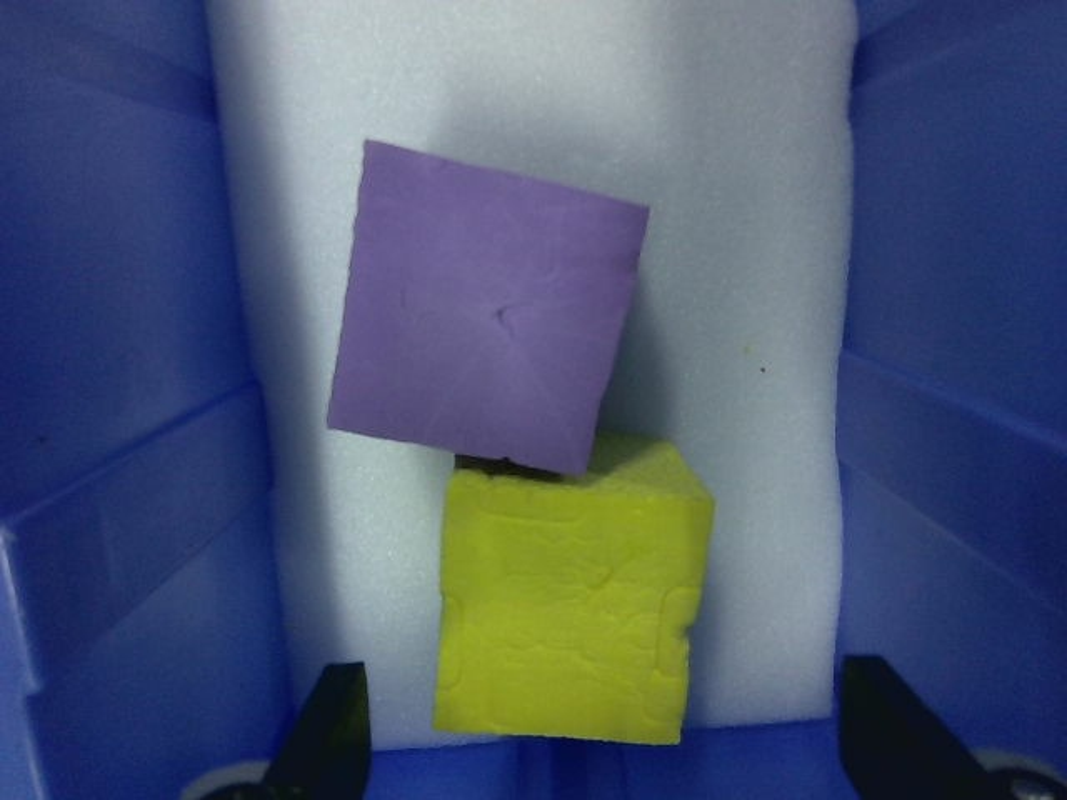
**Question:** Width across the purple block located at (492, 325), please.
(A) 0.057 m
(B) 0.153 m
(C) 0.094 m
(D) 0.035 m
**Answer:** A

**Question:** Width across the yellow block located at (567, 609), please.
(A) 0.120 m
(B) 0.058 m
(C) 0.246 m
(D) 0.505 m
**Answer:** B

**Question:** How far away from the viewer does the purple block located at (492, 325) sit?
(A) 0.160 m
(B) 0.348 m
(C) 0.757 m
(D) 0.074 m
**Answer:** A

